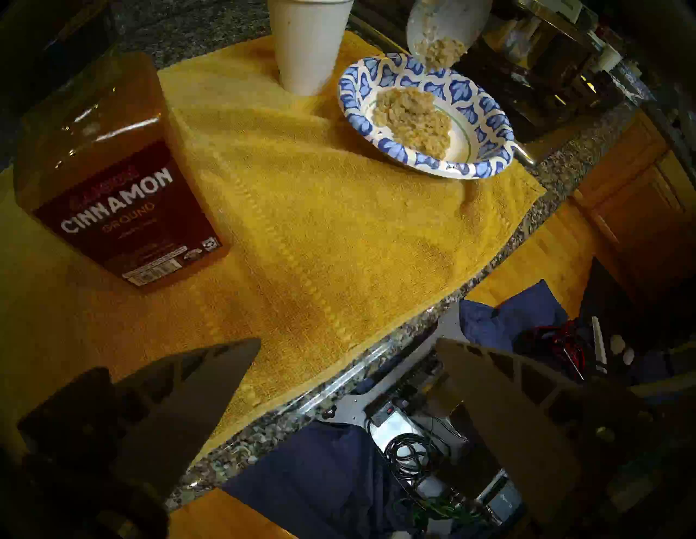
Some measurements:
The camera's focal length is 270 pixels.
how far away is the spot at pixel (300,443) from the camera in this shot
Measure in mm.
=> 852
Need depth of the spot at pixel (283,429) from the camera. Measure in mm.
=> 168
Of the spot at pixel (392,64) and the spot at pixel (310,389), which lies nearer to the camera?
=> spot at pixel (310,389)
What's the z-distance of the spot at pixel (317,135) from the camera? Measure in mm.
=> 239
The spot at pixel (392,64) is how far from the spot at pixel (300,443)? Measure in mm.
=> 1031
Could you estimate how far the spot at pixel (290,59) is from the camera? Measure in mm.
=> 237
